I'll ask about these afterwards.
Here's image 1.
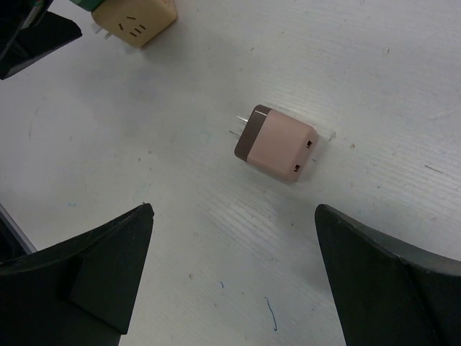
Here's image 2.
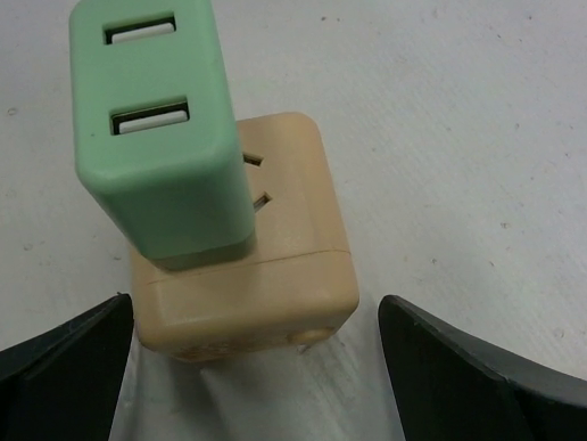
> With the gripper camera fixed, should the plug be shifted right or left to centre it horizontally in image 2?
right
